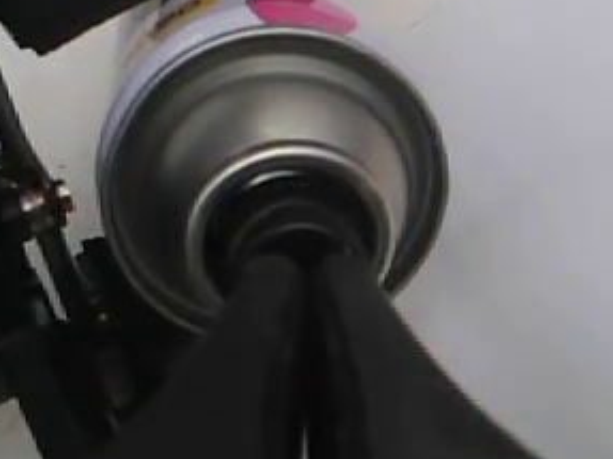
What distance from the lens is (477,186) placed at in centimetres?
32.5

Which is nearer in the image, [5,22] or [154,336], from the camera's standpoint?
[5,22]

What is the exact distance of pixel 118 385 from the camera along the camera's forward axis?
24.6cm

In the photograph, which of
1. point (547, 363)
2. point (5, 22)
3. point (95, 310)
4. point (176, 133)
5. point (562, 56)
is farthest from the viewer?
point (562, 56)

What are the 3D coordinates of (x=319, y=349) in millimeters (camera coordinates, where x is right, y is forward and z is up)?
(1, 100, -11)

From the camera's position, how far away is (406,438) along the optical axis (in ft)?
0.264

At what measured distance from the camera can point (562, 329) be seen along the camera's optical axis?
299 millimetres

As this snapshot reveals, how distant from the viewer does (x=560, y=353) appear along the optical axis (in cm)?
29.8

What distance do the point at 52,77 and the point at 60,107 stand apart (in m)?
0.016

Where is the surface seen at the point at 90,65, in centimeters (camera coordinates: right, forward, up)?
(-8.8, 42.3, 6.7)

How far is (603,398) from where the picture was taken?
28.9cm

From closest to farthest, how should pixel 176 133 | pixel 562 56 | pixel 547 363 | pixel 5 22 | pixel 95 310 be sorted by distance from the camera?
pixel 176 133 < pixel 5 22 < pixel 95 310 < pixel 547 363 < pixel 562 56

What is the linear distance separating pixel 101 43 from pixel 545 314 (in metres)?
0.217

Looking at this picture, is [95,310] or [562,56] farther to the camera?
[562,56]

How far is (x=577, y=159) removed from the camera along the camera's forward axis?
31.3 cm

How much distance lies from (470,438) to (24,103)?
15.02 inches

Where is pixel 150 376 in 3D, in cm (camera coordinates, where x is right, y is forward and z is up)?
(-3.6, 24.9, -3.3)

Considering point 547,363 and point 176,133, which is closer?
point 176,133

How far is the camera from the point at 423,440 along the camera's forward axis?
0.080 meters

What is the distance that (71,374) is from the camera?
0.240 m

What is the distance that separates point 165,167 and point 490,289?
0.160 metres

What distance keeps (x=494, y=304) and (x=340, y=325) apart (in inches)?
8.57

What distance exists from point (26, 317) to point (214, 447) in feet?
0.518
